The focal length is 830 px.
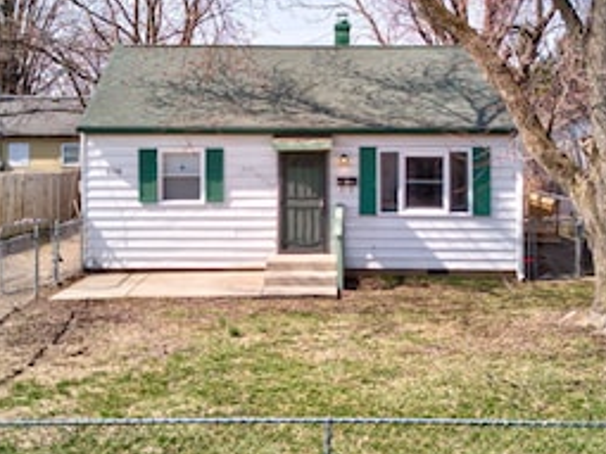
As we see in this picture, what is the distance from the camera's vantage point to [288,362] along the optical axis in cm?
958

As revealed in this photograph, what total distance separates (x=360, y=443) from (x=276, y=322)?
5204 millimetres

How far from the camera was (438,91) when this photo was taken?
16.3 metres

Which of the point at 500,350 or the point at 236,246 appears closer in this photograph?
the point at 500,350

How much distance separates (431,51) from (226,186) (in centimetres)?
558

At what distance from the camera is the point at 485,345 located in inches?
407

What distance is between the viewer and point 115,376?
8.93 metres

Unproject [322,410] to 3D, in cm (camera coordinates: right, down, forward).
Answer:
(18, 166, 779)

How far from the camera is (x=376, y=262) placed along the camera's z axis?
15647 millimetres

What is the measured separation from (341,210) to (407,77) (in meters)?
3.70

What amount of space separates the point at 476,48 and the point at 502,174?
4896 mm

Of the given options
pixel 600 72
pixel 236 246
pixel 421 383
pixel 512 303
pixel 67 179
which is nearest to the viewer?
pixel 421 383

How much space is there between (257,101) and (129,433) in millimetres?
10081

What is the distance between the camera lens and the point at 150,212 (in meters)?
15.7

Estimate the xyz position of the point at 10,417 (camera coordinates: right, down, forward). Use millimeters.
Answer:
(-2549, 1644, 7502)

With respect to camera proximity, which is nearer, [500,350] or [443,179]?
[500,350]

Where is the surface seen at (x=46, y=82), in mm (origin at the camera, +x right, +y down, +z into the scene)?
(-11837, -6715, 38216)

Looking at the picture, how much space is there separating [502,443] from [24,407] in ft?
14.0

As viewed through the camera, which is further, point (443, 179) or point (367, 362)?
point (443, 179)

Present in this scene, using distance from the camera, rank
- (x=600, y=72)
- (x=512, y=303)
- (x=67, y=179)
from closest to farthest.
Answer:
(x=600, y=72), (x=512, y=303), (x=67, y=179)

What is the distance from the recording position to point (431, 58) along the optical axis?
17463 mm

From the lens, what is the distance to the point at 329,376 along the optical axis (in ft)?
29.4

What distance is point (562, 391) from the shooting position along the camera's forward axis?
8344 mm
